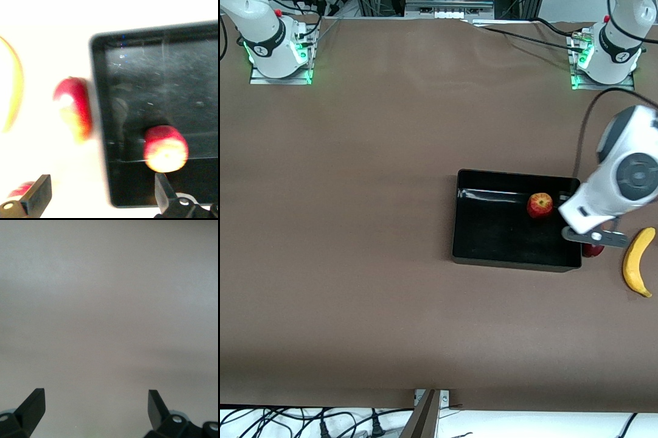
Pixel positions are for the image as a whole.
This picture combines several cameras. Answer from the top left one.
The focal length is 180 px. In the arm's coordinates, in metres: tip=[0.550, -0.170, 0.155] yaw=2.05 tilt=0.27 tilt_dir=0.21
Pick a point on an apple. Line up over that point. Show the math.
Apple: pixel (165, 148)
Going straight down, the gripper lands at: (115, 115)
Error right in the picture ≈ 0.078 m
Error up in the picture ≈ -0.029 m
Picture right, in the arm's axes = (cos(yaw), sin(yaw)) = (cos(2.05), sin(2.05)) = (-0.461, 0.887)
Picture up, in the arm's axes = (-sin(yaw), cos(yaw)) = (-0.887, -0.461)
Move = error right × picture right + error up × picture up = 0.078 × (-0.461, 0.887) + (-0.029) × (-0.887, -0.461) = (-0.010, 0.083) m
Target = tip + move = (0.550, -0.170) + (-0.010, 0.083) = (0.540, -0.087) m
Length of the move = √((-0.010)² + 0.083²) = 0.084 m
Lined up already (within 0.02 m)? 0.084 ≥ 0.02, so no
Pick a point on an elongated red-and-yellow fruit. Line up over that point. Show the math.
Elongated red-and-yellow fruit: pixel (74, 113)
Going straight down, the gripper lands at: (115, 115)
Error right in the picture ≈ -0.058 m
Error up in the picture ≈ 0.023 m
Picture right, in the arm's axes = (cos(yaw), sin(yaw)) = (cos(2.05), sin(2.05)) = (-0.461, 0.887)
Picture up, in the arm's axes = (-sin(yaw), cos(yaw)) = (-0.887, -0.461)
Move = error right × picture right + error up × picture up = -0.058 × (-0.461, 0.887) + 0.023 × (-0.887, -0.461) = (0.006, -0.062) m
Target = tip + move = (0.550, -0.170) + (0.006, -0.062) = (0.556, -0.232) m
Length of the move = √(0.006² + (-0.062)²) = 0.062 m
Lined up already (within 0.02 m)? 0.062 ≥ 0.02, so no
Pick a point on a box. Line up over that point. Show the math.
Box: pixel (205, 81)
Going straight down, the gripper lands at: (115, 115)
Error right in the picture ≈ 0.148 m
Error up in the picture ≈ 0.059 m
Picture right, in the arm's axes = (cos(yaw), sin(yaw)) = (cos(2.05), sin(2.05)) = (-0.461, 0.887)
Picture up, in the arm's axes = (-sin(yaw), cos(yaw)) = (-0.887, -0.461)
Move = error right × picture right + error up × picture up = 0.148 × (-0.461, 0.887) + 0.059 × (-0.887, -0.461) = (-0.121, 0.104) m
Target = tip + move = (0.550, -0.170) + (-0.121, 0.104) = (0.429, -0.066) m
Length of the move = √((-0.121)² + 0.104²) = 0.160 m
Lined up already (within 0.02 m)? 0.160 ≥ 0.02, so no
